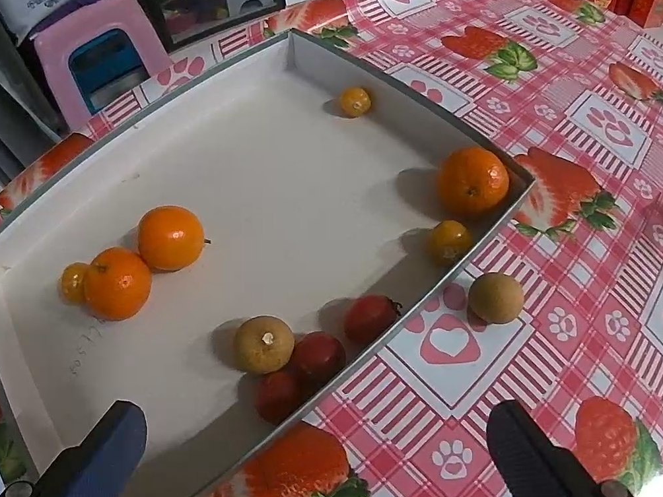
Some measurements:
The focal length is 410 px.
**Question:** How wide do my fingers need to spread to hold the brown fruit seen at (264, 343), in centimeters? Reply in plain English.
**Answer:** About 2.6 centimetres, judging by the image.

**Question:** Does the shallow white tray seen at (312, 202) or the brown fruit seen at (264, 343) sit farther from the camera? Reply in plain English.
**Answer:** It would be the shallow white tray.

